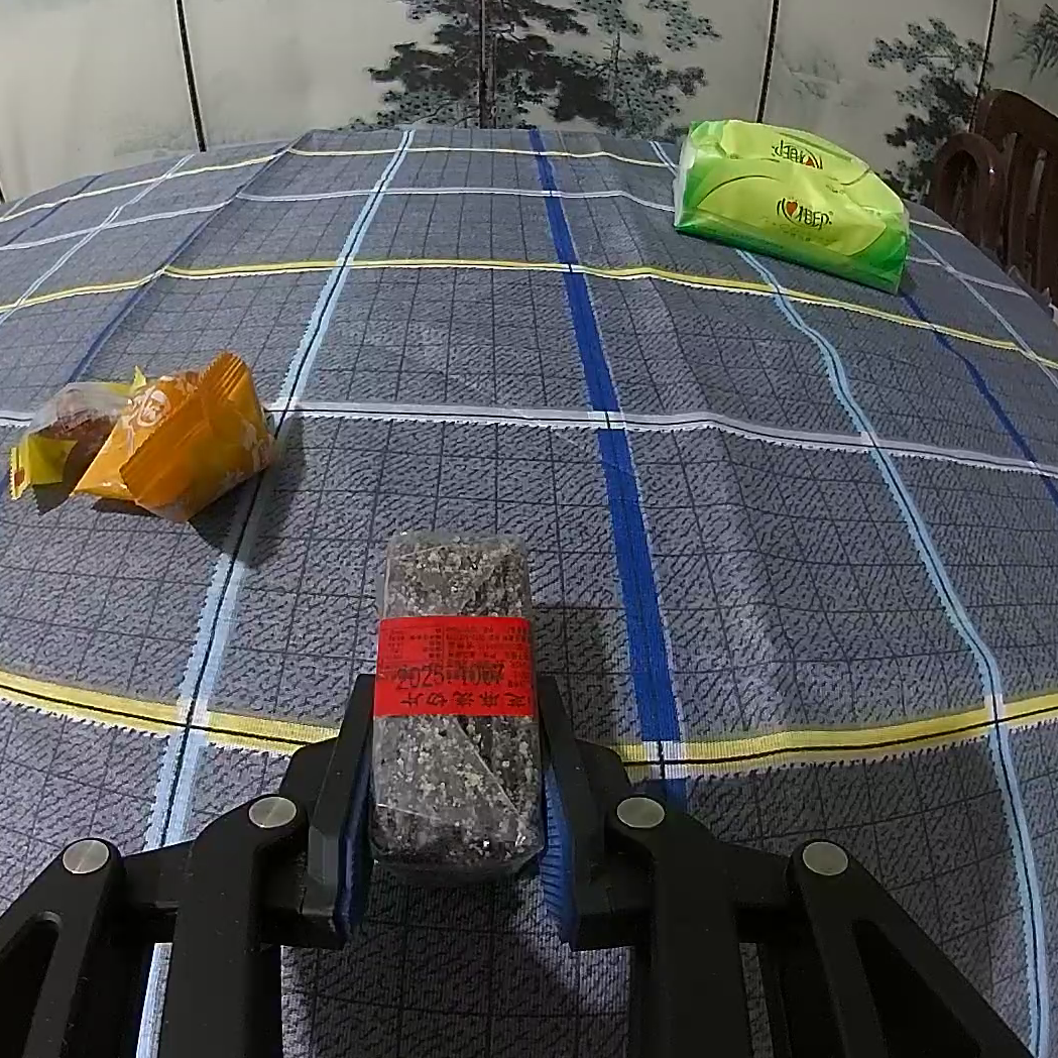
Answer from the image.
[request] The length of the red label is what (cm)?
[reply] 2.6
[request] What distance is there between the green tissue pack at pixel column 792, row 198 and the red label at pixel column 455, row 667 (cm)?
[reply] 30.9
[request] Please report the distance between the lens and the red label. Give it in cm.
[reply] 10.1
